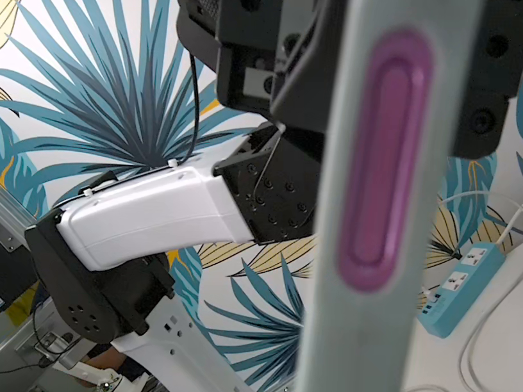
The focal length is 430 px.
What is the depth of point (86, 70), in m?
0.67
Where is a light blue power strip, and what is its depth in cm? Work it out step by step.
Pixel: (459, 291)
Endpoints: (427, 331), (494, 244)
Size in the image = √((494 − 427)² + (331 − 244)²) = 110 px
Real size ≈ 16.6 cm
Distance = focal length × real size / size in the image = 430 × 16.6 / 110 = 64.9 cm
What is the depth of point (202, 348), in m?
0.46
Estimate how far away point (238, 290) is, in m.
0.80
